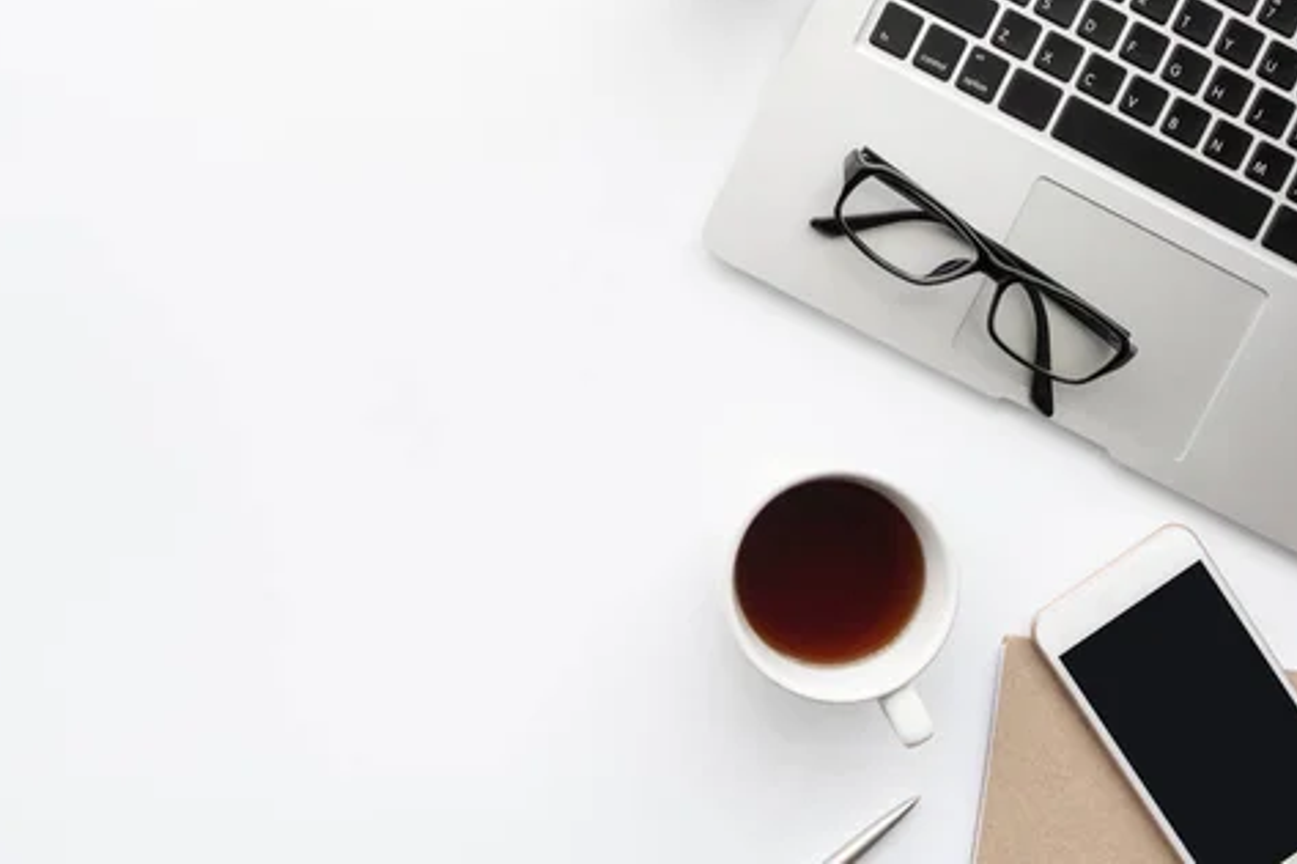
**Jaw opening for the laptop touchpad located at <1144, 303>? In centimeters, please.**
10.5 cm

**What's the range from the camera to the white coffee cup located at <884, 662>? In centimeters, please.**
97.3 cm

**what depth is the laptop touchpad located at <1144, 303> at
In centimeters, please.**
98.6 cm

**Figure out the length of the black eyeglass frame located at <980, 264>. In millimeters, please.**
131 mm

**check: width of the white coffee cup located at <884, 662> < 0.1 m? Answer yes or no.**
yes

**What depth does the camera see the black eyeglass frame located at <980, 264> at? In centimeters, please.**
97.0 cm

